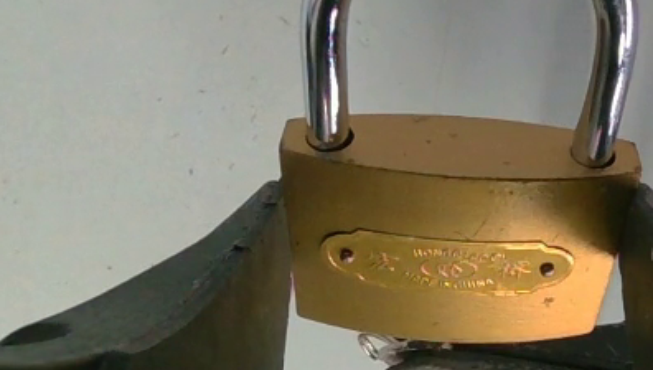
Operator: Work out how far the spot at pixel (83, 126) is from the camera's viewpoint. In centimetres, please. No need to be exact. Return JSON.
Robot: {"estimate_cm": 36}
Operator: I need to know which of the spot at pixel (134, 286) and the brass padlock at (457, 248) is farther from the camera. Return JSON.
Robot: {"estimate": "brass padlock at (457, 248)"}
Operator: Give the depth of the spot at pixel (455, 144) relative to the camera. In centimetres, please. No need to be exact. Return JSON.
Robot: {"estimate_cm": 13}
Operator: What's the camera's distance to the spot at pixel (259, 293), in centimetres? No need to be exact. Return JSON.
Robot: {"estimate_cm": 11}
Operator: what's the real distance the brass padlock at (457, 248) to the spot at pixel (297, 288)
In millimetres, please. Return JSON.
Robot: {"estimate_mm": 30}
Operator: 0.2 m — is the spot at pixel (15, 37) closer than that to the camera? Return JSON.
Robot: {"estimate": false}
